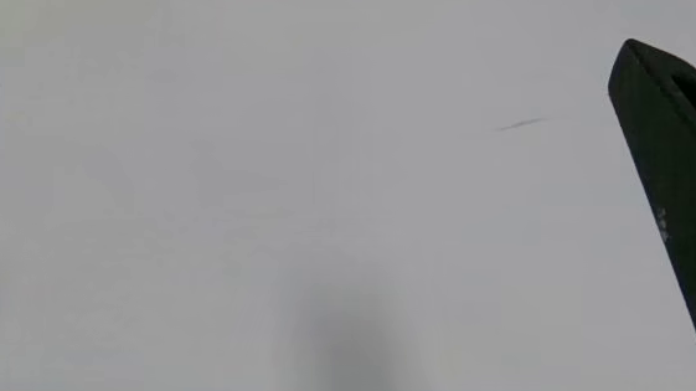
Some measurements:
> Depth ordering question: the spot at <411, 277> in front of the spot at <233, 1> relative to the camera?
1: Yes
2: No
1
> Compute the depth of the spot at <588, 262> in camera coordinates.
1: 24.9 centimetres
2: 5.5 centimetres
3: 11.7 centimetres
1
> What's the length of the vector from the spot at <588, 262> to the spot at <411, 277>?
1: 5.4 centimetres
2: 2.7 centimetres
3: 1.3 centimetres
1
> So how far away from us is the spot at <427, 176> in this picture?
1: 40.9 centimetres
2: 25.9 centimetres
2
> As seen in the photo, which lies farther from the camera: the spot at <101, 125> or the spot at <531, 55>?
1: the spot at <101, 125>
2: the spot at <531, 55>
2
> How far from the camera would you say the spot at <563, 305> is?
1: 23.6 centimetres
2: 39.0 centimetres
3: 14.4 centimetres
1
